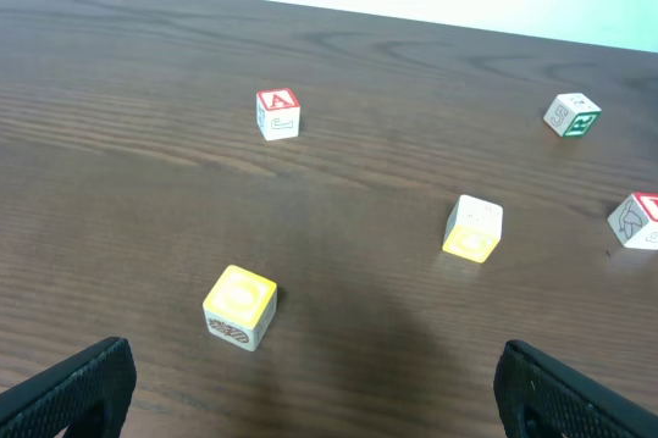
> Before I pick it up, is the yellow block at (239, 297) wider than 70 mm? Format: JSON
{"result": false}
